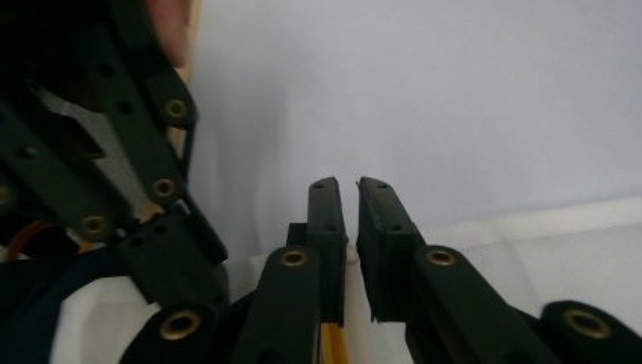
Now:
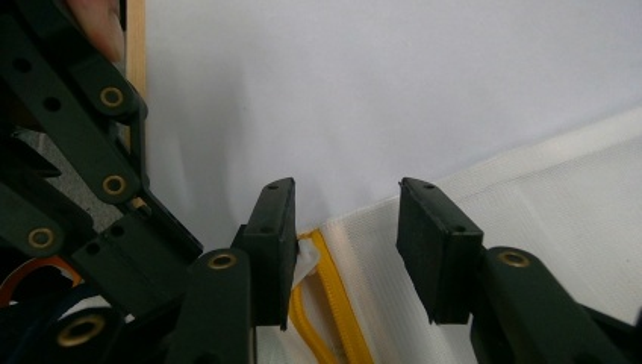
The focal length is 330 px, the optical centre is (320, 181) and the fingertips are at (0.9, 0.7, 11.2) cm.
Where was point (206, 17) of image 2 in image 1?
[256, 27]
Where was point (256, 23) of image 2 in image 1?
[302, 42]
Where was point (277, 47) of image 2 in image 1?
[318, 69]
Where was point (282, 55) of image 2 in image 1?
[321, 78]
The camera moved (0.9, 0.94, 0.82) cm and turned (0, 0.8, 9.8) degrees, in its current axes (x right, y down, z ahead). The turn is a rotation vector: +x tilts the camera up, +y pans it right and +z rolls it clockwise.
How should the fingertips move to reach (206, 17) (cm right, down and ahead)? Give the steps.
Same point in image 1: (256, 27)
Lens distortion: small
With the camera's turn undone = (256, 27) rotated by (0, -0.8, -9.8) degrees = (226, 40)
Disparity in y = 40 - 17 = 23 px
Pixels from centre = 40 - 181 = -141 px
Depth = (focal length * move down - pixels from centre * move ahead) / disparity = (330 * 0.94 - (-141) * 0.82) / 23 = (310.2 - (-115.62)) / 23 = 425.82 / 23 = 18.5 cm
Right of the camera = (x - centre x) * depth / focal length = (206 - 320) * 18.5 / 330 = -6.4 cm
Down from the camera = (y - centre y) * depth / focal length = (17 - 181) * 18.5 / 330 = -9.2 cm
From the fingertips = (right, down, depth) - fingertips = (-6.4, -9.2, 18.5) - (0.9, 0.7, 11.2) = (-7.3, -9.9, 7.3) cm
Between the fingers? no
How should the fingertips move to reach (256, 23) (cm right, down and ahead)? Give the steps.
Same point in image 1: (302, 42)
Lens distortion: small
With the camera's turn undone = (302, 42) rotated by (0, -0.8, -9.8) degrees = (274, 47)
Disparity in y = 47 - 23 = 24 px
Pixels from centre = 47 - 181 = -134 px
Depth = (focal length * move down - pixels from centre * move ahead) / disparity = (330 * 0.94 - (-134) * 0.82) / 24 = (310.2 - (-109.88)) / 24 = 420.08 / 24 = 17.5 cm
Right of the camera = (x - centre x) * depth / focal length = (256 - 320) * 17.5 / 330 = -3.4 cm
Down from the camera = (y - centre y) * depth / focal length = (23 - 181) * 17.5 / 330 = -8.4 cm
From the fingertips = (right, down, depth) - fingertips = (-3.4, -8.4, 17.5) - (0.9, 0.7, 11.2) = (-4.3, -9.1, 6.3) cm
Between the fingers? no
